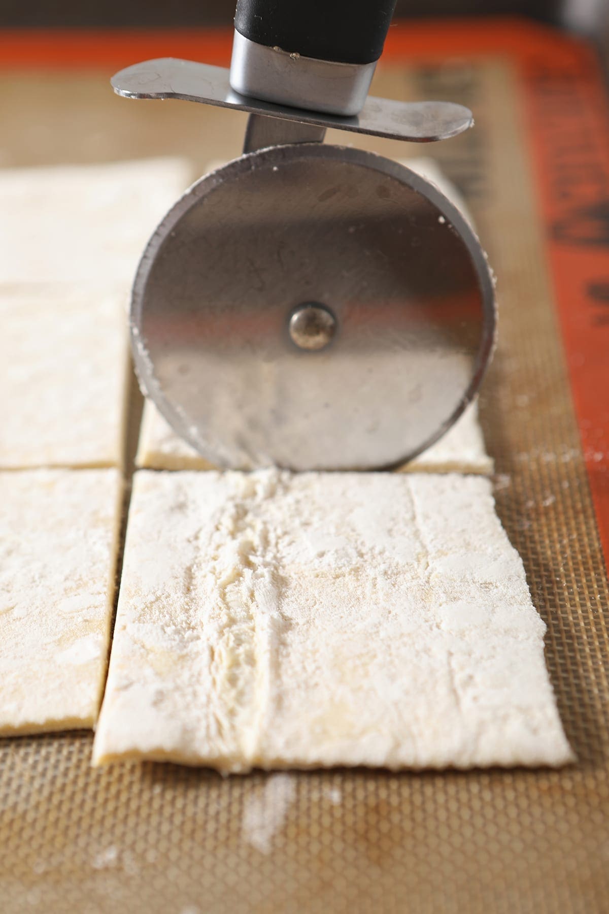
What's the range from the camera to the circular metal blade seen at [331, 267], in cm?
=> 24.5
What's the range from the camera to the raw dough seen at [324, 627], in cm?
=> 23.1
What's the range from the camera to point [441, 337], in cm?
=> 25.1
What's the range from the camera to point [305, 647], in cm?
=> 22.8
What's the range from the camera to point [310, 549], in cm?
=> 24.7
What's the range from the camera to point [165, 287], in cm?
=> 24.6
